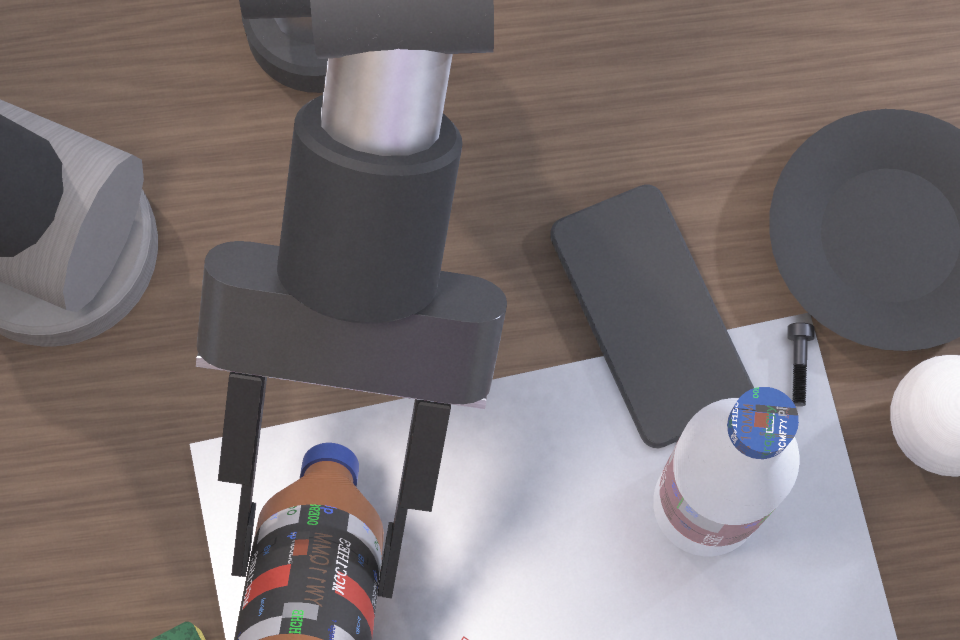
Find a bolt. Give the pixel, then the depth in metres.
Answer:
(800,358), 1.139 metres

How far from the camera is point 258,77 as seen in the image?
119.3cm

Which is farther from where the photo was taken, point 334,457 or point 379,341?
point 334,457

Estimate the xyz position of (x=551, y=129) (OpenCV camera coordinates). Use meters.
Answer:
(0.042, -0.112, 1.186)

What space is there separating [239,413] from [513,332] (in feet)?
0.895

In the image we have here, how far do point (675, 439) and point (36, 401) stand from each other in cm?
36.1

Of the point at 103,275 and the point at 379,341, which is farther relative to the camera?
the point at 103,275

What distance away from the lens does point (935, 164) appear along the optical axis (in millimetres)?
1170

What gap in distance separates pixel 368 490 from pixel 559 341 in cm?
13.8

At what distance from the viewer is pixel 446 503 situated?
112.9 centimetres

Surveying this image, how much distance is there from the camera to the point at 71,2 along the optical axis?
1.205 m

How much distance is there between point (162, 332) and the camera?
1155 millimetres

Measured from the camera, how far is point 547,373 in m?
1.148

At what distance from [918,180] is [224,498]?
17.24 inches

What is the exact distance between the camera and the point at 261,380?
907 mm

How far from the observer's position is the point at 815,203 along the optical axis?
3.824 feet

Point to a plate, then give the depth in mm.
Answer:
[874,228], 1166 mm

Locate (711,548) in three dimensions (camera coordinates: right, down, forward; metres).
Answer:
(0.125, 0.123, 1.092)

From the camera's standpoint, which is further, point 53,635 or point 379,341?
point 53,635
